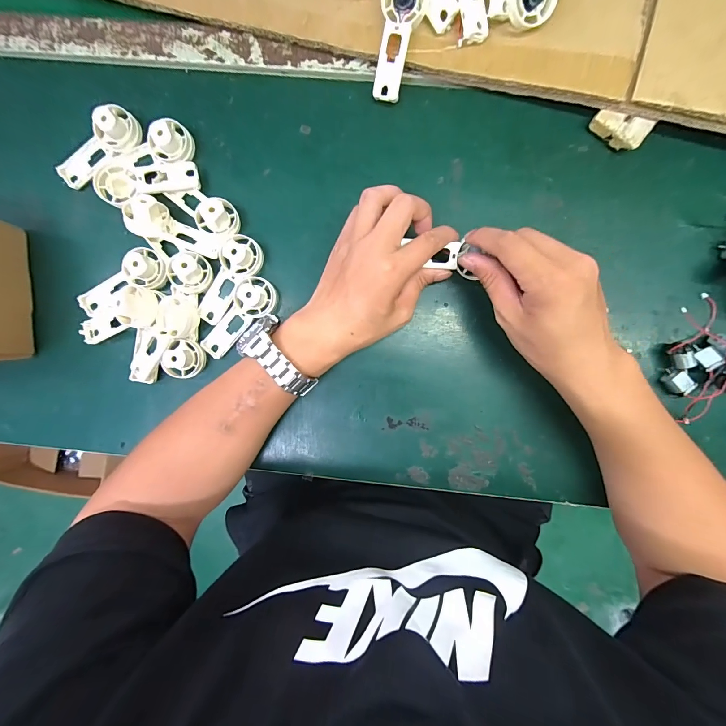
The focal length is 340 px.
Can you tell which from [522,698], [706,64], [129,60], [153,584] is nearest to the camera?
[522,698]

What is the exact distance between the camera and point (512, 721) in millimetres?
174

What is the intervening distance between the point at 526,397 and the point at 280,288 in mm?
275

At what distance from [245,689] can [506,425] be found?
287mm

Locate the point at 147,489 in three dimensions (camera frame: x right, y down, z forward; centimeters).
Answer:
(-18.4, 10.8, 28.6)

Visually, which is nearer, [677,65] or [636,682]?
[636,682]

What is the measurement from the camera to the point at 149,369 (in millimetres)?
331

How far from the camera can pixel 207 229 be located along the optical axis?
0.33 metres

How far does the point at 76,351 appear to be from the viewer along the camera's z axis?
1.128 ft

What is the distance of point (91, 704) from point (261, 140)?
0.43m

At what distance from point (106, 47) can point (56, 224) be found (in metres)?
0.19

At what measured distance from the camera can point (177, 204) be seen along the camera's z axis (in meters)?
0.33

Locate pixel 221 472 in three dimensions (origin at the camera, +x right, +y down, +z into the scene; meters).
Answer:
(-0.127, 0.098, 0.301)

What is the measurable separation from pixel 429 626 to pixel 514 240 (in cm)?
29.0

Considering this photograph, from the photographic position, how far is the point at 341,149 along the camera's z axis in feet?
1.10

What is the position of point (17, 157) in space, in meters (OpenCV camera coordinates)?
(-0.370, -0.220, 0.359)

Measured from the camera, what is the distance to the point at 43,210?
0.36 metres

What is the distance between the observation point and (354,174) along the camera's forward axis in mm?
335

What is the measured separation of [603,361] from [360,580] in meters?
0.26

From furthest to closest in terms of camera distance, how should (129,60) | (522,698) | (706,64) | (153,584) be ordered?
1. (129,60)
2. (706,64)
3. (153,584)
4. (522,698)

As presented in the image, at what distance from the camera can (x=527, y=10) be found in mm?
291

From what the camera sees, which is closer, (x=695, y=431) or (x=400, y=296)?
(x=400, y=296)

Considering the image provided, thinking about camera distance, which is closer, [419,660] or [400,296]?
[419,660]
